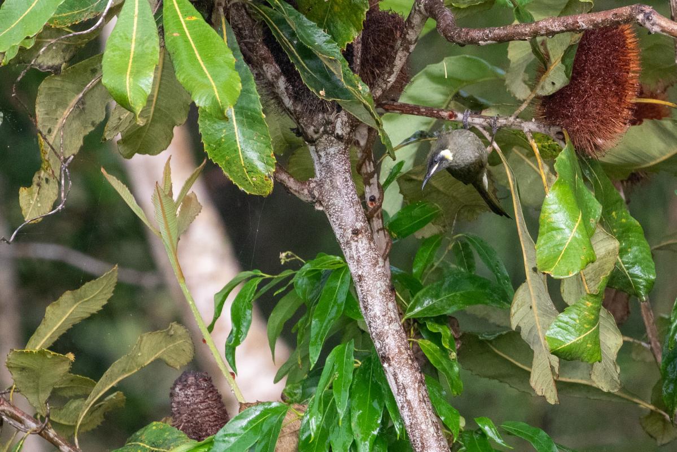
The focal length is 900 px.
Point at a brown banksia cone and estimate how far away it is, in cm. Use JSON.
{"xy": [597, 90], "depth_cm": 92.6}
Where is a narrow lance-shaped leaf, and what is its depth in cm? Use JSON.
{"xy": [532, 305], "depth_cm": 91.4}
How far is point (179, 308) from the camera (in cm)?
135.5
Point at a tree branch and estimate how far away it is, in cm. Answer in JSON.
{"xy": [475, 118], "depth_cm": 94.3}
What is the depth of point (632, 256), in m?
0.94
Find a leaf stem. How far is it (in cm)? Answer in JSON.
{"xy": [210, 342], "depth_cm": 103.0}
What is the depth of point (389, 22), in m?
0.98
